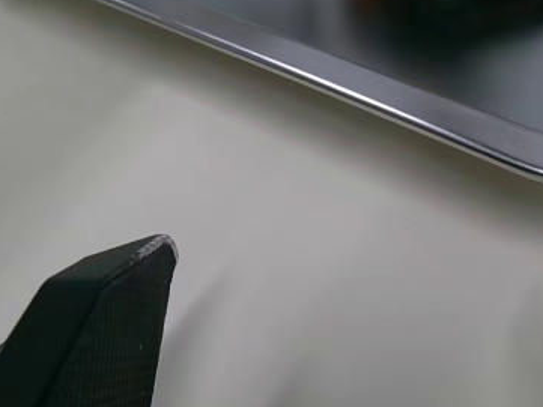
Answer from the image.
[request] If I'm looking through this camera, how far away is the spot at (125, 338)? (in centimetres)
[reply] 8.0
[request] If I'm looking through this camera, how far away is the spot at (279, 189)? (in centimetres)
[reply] 16.7
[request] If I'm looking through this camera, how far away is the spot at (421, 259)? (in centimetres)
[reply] 14.5
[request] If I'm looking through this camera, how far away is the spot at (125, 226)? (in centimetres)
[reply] 16.9
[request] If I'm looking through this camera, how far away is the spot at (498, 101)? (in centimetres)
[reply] 16.8
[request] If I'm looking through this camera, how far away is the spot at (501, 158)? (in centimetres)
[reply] 12.7
